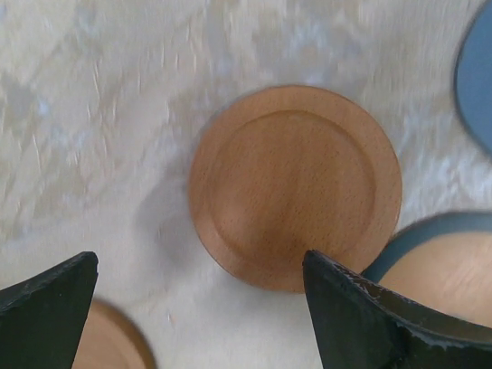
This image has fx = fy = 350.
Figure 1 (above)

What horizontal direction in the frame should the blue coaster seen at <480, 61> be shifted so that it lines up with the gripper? Left.
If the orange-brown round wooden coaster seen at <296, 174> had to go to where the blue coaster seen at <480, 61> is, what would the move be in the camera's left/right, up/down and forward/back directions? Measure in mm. Right 65 mm / up 41 mm / back 20 mm.
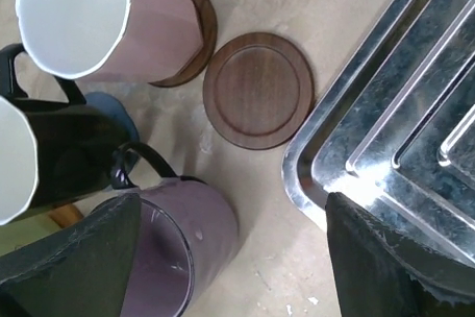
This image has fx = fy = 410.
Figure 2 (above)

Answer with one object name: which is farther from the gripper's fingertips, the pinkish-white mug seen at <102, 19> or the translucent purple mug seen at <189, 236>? The pinkish-white mug.
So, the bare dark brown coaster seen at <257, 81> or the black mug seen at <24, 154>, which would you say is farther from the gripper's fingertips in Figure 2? The black mug.
